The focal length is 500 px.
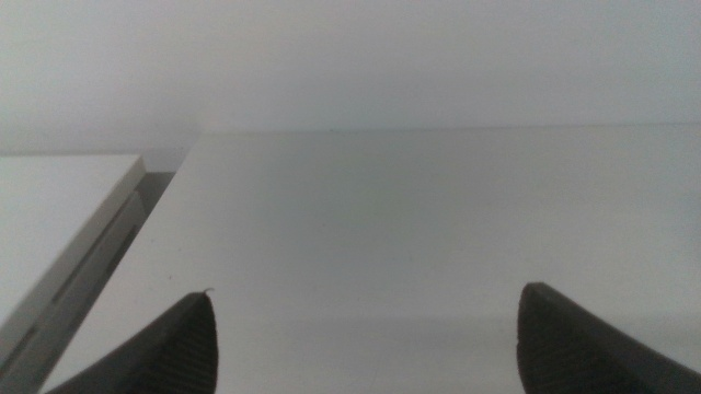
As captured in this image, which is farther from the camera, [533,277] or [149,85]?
[149,85]

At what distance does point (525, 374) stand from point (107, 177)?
0.531m

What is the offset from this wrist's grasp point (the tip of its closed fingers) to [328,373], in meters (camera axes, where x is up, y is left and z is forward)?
(-0.085, 0.018, 0.207)

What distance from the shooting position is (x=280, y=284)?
397 millimetres

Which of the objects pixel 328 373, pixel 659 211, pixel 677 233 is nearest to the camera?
pixel 328 373

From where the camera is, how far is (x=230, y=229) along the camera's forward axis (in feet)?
1.511

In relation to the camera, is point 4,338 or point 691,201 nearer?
point 4,338

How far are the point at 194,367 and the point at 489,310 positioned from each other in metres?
0.299

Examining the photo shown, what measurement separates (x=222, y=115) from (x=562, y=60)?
1.369 feet

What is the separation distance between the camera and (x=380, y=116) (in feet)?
2.059

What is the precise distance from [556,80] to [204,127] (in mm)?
441

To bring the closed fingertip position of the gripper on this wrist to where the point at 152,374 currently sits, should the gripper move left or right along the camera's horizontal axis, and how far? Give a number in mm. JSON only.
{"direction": "left", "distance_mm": 38}

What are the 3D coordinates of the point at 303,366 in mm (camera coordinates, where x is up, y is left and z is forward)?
(-113, 31, 332)

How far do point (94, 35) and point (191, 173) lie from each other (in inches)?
7.76

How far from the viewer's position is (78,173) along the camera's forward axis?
0.557m

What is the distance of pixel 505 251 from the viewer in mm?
425

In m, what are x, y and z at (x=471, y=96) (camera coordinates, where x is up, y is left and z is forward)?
(0.124, -0.150, 0.614)

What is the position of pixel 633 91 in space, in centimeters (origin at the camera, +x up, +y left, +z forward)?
(13.0, -34.8, 61.1)

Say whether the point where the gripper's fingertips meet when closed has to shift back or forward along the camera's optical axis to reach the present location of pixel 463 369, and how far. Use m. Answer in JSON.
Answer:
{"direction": "forward", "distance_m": 0.208}

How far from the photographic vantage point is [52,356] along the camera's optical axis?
409mm

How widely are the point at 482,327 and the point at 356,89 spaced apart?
351 millimetres

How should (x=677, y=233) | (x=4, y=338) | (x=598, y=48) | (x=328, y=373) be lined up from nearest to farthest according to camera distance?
(x=328, y=373), (x=4, y=338), (x=677, y=233), (x=598, y=48)

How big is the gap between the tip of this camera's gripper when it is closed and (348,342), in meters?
0.239

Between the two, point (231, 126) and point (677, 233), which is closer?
point (677, 233)

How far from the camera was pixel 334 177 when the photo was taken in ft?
1.766

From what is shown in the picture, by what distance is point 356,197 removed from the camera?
1.647 feet

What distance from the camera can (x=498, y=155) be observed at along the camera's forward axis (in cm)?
57.5
